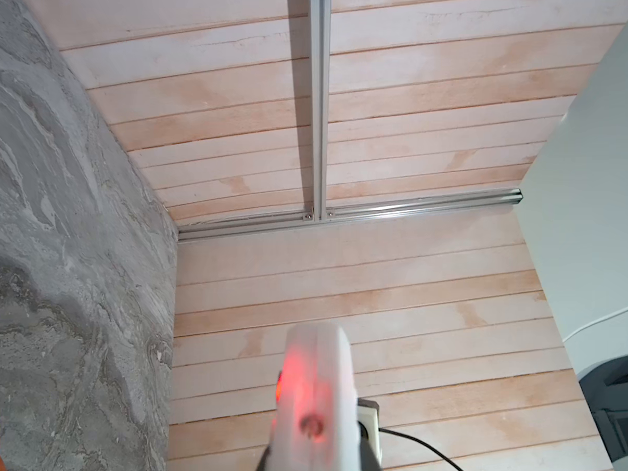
**What's the camera depth reading for the spot at (203, 256)? Tell me briefly.**
Around 934 millimetres.

**Tell me the distance from the viewpoint to the spot at (232, 4). Tell me briefly.**
533 millimetres, roughly.

**I want to know how far the spot at (86, 91) is from the camera. Tell me briefly.**
Roughly 597 millimetres.

